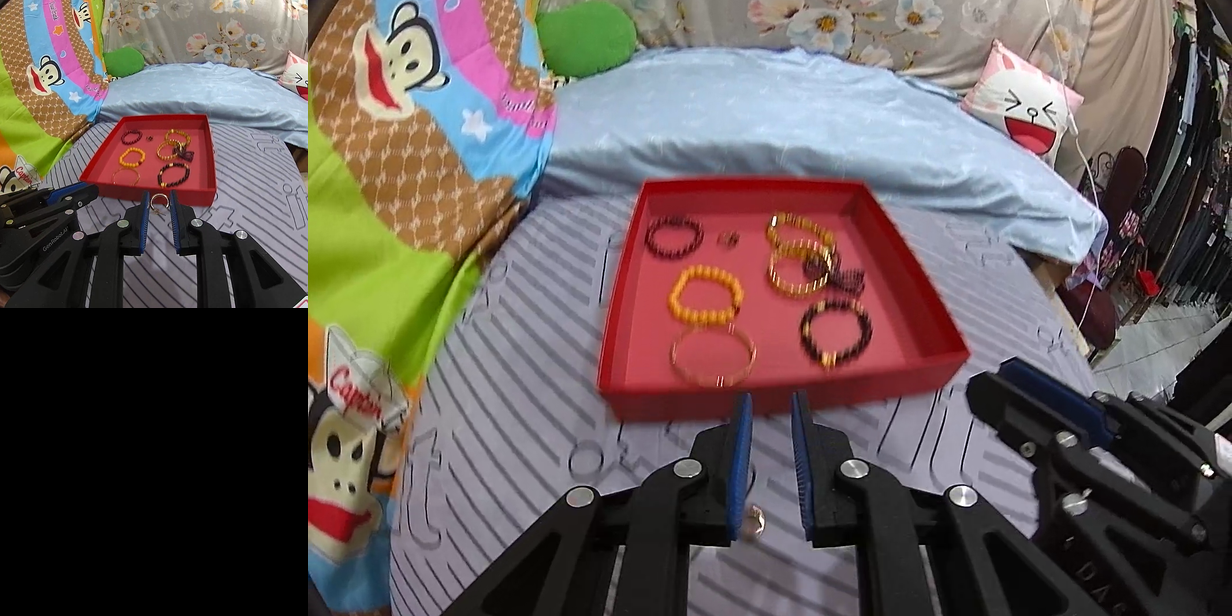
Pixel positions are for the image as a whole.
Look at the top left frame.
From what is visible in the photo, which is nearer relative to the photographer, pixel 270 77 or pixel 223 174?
pixel 223 174

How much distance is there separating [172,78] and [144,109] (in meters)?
0.375

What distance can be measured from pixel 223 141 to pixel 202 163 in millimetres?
102

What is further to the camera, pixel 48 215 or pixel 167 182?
pixel 167 182

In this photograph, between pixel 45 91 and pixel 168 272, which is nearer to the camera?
pixel 168 272

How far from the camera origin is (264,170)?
0.249 m

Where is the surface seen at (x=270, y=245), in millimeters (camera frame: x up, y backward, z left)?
(-141, -138, -181)

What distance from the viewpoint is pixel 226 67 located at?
88.9cm

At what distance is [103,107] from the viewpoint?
0.578 meters

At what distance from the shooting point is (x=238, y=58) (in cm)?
85.3

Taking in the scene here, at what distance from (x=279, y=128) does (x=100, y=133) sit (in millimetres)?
648

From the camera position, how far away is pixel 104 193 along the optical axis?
10.14 inches

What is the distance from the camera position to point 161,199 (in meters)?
0.234

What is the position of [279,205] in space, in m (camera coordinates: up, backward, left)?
(-0.093, -0.182, -0.229)

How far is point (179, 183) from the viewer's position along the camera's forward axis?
266 mm

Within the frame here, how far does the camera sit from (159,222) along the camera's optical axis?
219mm

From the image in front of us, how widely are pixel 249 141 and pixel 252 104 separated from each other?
0.213 metres
